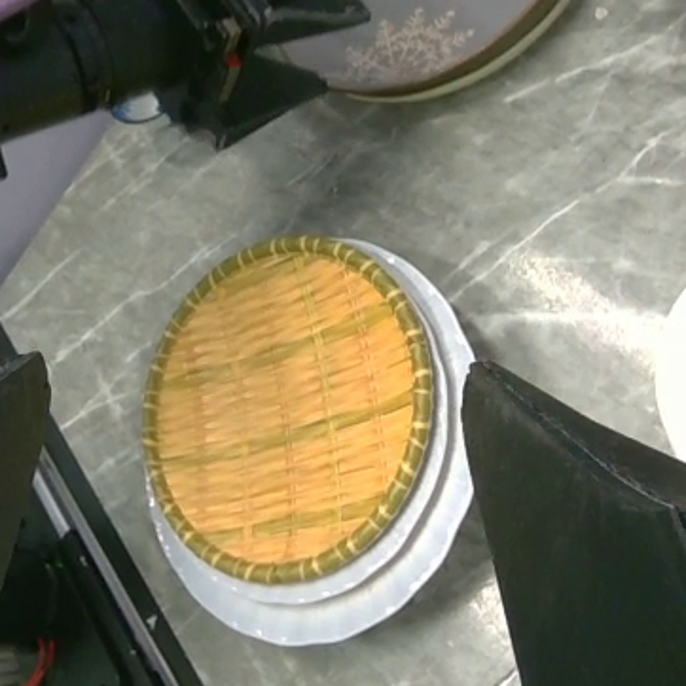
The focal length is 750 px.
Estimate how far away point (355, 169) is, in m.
0.47
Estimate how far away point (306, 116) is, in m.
0.51
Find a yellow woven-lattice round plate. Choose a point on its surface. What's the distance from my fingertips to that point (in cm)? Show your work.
Where the fingertips would meet: at (249, 375), depth ≈ 14.9 cm
Yellow woven-lattice round plate: at (288, 400), depth ≈ 39.8 cm
Ahead = object depth - fingertip depth = 39.8 - 14.9 = 24.9 cm
Right of the fingertips ≈ 1.2 cm
Down from the fingertips ≈ 4.5 cm
Distance = √(ahead² + right² + down²) = √(24.9² + 1.2² + 4.5²) = 25.3 cm
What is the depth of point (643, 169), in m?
0.36
